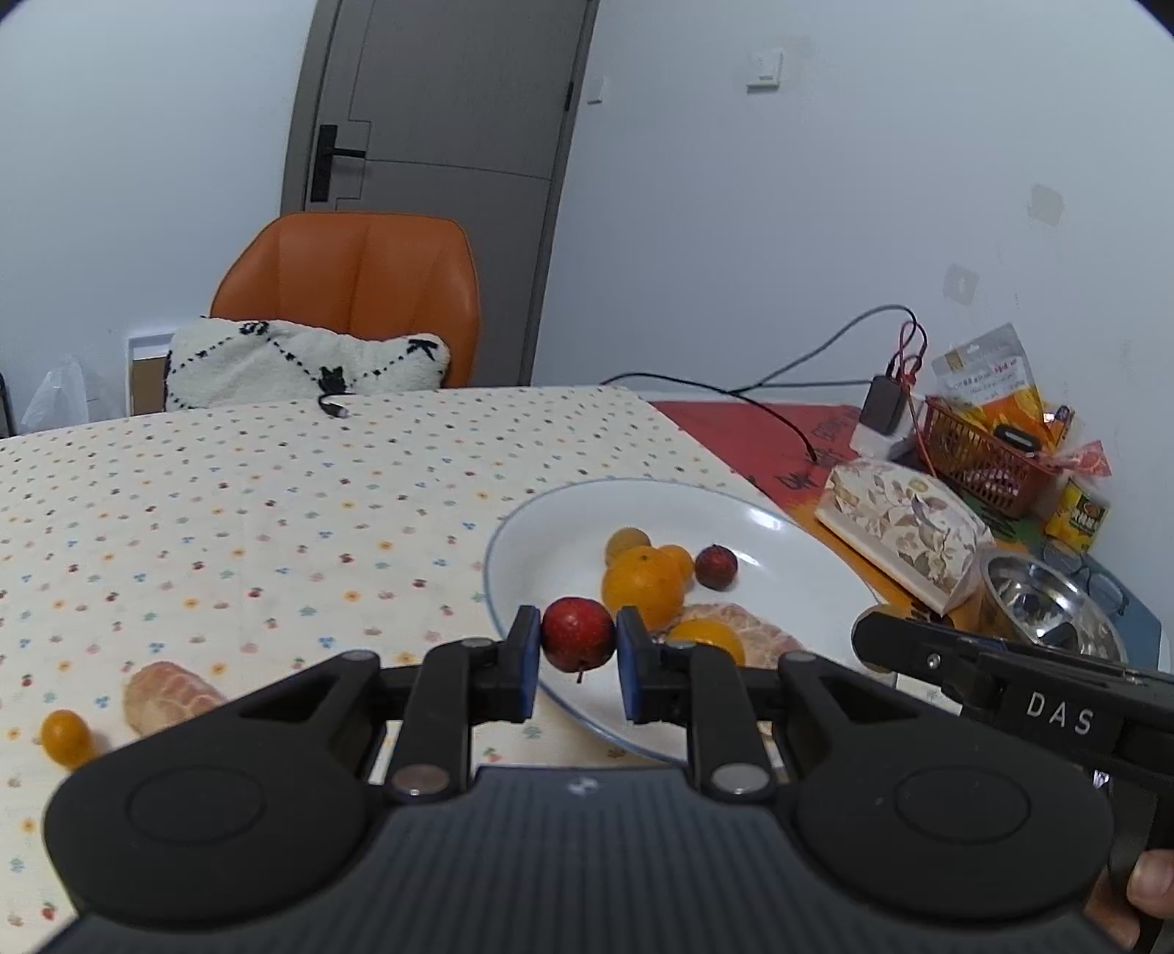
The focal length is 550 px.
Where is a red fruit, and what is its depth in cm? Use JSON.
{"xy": [715, 568], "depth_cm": 29.4}
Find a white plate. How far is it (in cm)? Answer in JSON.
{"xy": [544, 555], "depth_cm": 27.5}
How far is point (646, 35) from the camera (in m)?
1.112
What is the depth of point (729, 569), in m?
0.294
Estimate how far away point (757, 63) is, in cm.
83.8
